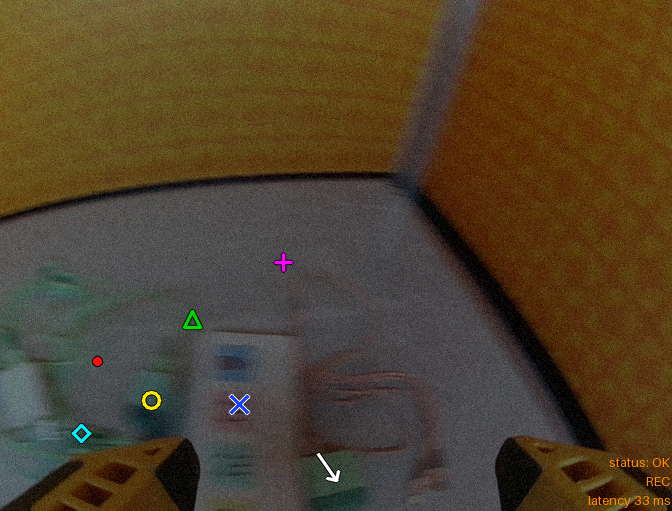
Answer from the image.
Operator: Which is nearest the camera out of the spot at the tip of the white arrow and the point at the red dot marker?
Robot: the spot at the tip of the white arrow
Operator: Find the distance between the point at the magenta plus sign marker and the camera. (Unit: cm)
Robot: roughly 40.0 cm
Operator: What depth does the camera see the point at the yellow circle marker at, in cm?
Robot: roughly 21.4 cm
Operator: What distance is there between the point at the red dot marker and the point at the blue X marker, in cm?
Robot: roughly 15.5 cm
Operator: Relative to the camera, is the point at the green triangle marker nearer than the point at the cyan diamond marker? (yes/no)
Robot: no
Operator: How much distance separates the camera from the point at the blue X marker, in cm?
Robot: roughly 24.0 cm
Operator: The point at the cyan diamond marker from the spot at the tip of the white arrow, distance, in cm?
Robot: roughly 21.4 cm
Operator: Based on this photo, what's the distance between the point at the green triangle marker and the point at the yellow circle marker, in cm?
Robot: roughly 11.5 cm
